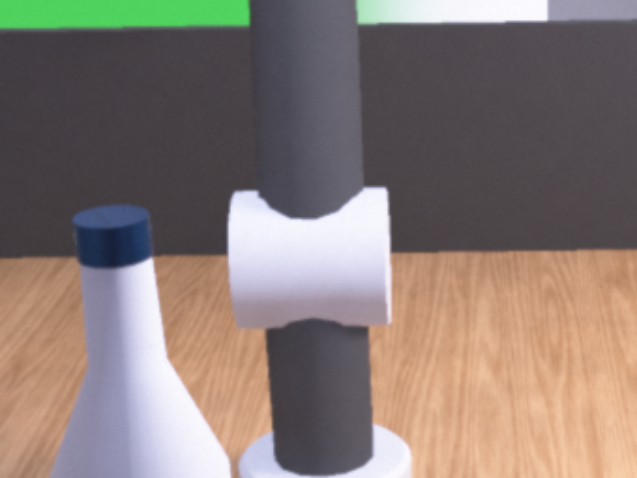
Input: What's the distance to the point at (34, 62) from the camera position?
(a) 2562 millimeters
(b) 4555 millimeters
(c) 1441 millimeters
(d) 811 millimeters
Output: (c) 1441 millimeters
Input: Out of the point at (137, 473) and the point at (212, 186), which is closer in?
(a) the point at (137, 473)
(b) the point at (212, 186)
Output: (a) the point at (137, 473)
Input: From the camera's viewpoint, is the point at (100, 105) closer in than the point at (90, 298)?
(a) No
(b) Yes
Output: (a) No
